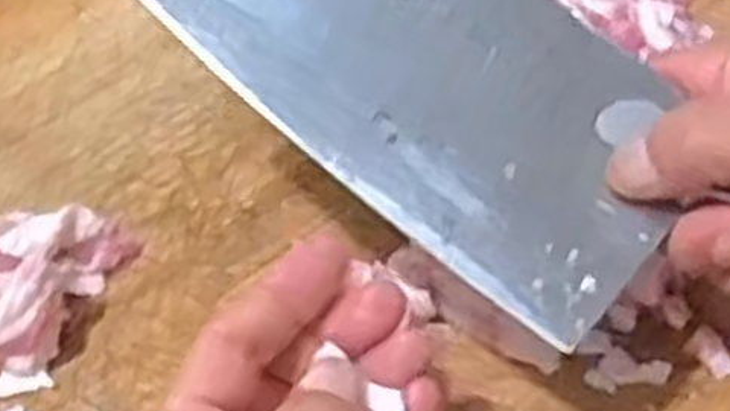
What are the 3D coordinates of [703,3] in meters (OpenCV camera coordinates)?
(0.139, -0.083, 0.487)

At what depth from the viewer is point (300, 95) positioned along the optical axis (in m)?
0.357

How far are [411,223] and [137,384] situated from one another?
0.120 metres

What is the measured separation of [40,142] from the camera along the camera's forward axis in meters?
0.471

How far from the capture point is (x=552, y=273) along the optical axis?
33.9 centimetres

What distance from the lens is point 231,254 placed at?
1.427 feet

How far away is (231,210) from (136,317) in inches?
2.13

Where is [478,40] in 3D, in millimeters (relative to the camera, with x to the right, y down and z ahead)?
(35, -51, 367)

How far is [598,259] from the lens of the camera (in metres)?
0.339

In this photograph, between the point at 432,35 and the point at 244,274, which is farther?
the point at 244,274

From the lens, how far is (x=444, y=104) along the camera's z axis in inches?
14.11

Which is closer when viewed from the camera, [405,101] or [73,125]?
[405,101]

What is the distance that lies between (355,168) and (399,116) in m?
0.021

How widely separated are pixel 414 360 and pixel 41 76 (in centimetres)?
23.1

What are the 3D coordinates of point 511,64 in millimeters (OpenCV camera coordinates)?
(45, -43, 364)

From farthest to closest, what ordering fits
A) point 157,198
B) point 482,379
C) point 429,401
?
1. point 157,198
2. point 482,379
3. point 429,401

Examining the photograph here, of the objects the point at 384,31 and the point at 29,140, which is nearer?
the point at 384,31

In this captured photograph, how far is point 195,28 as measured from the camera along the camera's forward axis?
0.364 m

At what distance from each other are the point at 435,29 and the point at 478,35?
0.043 feet

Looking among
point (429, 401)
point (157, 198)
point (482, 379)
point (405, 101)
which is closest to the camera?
point (429, 401)

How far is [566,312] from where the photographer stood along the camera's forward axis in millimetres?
336

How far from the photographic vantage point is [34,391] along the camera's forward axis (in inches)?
16.00

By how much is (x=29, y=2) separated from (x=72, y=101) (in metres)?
0.062
